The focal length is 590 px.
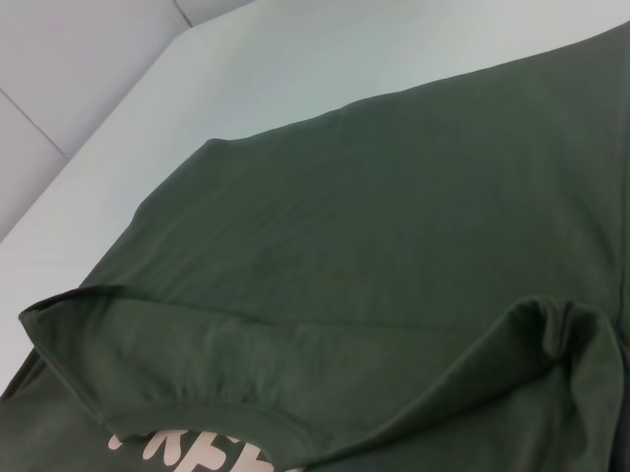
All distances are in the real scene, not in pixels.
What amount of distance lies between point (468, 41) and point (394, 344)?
0.331 m

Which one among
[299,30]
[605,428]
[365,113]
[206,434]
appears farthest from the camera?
[299,30]

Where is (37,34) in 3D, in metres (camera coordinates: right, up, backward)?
(-0.423, 0.304, -0.901)

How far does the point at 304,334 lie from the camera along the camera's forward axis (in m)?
0.388

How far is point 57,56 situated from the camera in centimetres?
92.5

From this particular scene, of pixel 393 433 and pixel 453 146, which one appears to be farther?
pixel 453 146

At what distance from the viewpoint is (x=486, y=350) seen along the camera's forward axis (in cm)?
26.8

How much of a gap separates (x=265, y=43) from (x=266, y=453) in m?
0.638

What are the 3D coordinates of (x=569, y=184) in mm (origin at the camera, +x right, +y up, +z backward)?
(150, 32, -362)

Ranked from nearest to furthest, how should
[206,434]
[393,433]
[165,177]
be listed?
[393,433], [206,434], [165,177]

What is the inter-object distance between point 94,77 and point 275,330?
73.8cm

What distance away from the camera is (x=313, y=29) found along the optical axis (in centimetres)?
78.1

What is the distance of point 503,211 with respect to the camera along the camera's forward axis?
0.373 m

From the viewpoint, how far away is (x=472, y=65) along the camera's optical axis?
20.40 inches

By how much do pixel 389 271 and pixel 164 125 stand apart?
0.527 m

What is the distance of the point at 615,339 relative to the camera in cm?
26.0

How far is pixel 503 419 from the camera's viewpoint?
0.276 meters

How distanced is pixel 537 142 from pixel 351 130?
0.187m

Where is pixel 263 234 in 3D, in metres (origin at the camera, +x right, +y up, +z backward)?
(-0.048, 0.003, -0.498)

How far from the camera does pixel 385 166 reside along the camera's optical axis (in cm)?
47.5

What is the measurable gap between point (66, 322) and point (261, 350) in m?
0.229

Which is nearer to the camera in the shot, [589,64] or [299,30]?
[589,64]

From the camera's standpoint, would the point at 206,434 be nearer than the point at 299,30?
Yes
